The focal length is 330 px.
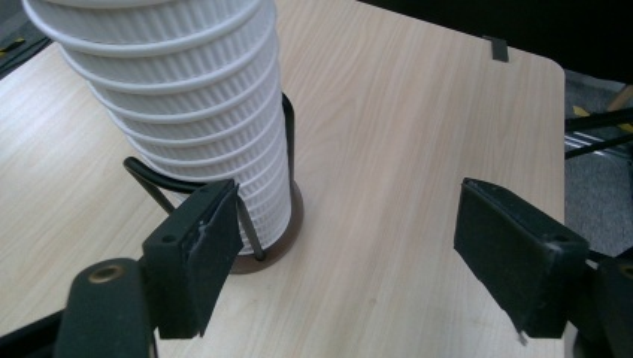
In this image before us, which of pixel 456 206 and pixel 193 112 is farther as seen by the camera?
pixel 456 206

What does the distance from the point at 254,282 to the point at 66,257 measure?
15.6 cm

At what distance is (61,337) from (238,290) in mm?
221

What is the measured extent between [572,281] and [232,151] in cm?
12.6

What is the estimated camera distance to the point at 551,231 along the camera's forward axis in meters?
0.066

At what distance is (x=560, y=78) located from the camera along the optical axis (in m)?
0.418

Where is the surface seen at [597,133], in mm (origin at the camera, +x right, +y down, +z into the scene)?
(1080, -176, 1236)

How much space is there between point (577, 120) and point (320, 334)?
134.0cm

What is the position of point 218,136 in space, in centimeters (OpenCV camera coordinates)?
(-4.0, -1.8, 13.3)

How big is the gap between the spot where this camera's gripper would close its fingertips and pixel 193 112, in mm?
64

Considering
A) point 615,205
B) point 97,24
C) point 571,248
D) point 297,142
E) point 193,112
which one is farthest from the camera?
point 615,205

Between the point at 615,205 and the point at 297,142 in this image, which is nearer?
the point at 297,142

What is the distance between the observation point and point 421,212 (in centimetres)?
30.5

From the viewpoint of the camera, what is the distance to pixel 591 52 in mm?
905

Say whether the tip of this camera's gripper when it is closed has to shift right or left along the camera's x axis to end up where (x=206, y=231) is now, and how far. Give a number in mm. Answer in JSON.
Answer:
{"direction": "left", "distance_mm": 36}

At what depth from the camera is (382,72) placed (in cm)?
40.2

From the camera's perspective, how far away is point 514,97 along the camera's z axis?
395 mm

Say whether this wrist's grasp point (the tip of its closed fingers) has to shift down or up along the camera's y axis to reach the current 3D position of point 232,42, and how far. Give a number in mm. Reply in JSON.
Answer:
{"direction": "up", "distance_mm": 53}

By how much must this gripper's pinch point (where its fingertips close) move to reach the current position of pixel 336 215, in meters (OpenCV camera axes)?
(0.008, 0.026, 0.184)

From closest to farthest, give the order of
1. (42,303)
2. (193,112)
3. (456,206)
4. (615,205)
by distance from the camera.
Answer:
(193,112) → (42,303) → (456,206) → (615,205)

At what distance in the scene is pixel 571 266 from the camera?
0.204ft

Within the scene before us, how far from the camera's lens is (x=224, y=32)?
0.335ft

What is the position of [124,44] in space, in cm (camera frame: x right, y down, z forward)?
(-5.7, -4.0, 9.5)

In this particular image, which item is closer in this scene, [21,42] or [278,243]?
[278,243]

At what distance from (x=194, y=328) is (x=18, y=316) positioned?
0.872 ft

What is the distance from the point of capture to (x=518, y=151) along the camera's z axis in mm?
351

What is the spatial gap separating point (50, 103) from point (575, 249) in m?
0.445
